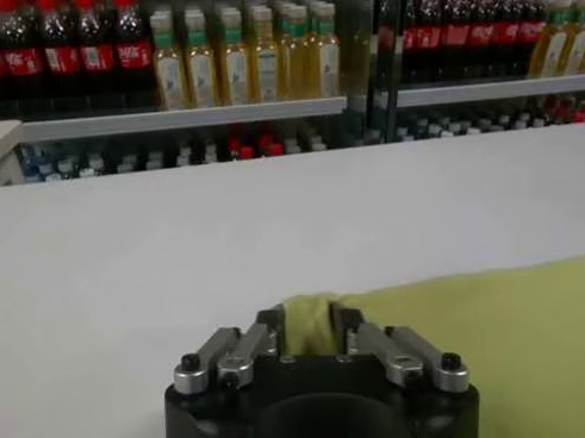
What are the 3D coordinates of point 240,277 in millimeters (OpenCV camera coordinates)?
(-36, 40, 268)

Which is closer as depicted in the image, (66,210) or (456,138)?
(66,210)

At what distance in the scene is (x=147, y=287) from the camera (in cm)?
26.1

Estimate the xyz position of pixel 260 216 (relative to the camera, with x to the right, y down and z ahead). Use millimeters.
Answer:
(-28, -2, 337)

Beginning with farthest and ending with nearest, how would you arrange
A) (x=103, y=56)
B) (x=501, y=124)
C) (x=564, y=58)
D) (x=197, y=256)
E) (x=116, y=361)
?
(x=501, y=124), (x=564, y=58), (x=103, y=56), (x=197, y=256), (x=116, y=361)

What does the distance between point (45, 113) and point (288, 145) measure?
1.900 ft

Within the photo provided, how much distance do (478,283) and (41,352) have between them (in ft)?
0.879

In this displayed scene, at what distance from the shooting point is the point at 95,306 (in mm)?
246

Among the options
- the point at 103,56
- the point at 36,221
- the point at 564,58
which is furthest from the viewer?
the point at 564,58

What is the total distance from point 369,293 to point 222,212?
154 mm

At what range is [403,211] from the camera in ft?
1.123

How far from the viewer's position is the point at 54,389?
19.4cm

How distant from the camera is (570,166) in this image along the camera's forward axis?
416mm

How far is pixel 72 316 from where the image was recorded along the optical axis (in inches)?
9.40

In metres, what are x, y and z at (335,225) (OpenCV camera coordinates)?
(0.035, 0.005, 0.323)

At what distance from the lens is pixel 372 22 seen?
2.615 feet

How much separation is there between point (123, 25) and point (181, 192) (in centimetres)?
59.6

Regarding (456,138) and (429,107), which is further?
(429,107)

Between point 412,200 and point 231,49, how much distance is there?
656 mm

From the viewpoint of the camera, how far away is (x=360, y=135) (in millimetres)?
932

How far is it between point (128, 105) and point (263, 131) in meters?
0.355

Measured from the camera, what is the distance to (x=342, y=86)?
3.118 ft

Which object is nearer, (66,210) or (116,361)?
(116,361)
